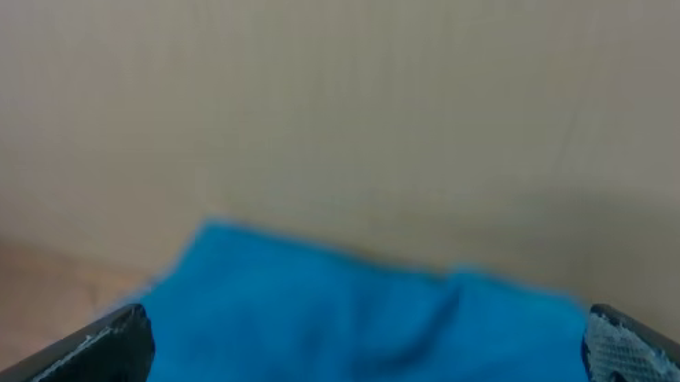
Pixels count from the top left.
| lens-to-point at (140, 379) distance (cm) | 9.6 |
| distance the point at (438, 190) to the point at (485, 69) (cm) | 6.3 |
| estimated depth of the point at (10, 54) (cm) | 23.3 |
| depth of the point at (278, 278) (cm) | 20.9 |
